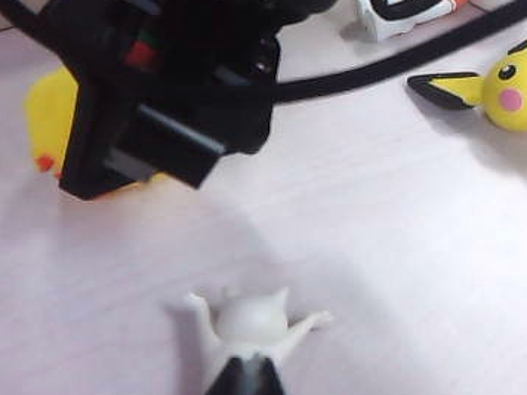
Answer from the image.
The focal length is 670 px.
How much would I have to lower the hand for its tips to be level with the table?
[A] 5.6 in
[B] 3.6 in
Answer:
B
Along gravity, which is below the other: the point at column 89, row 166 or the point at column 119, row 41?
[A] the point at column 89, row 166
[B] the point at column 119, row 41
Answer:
A
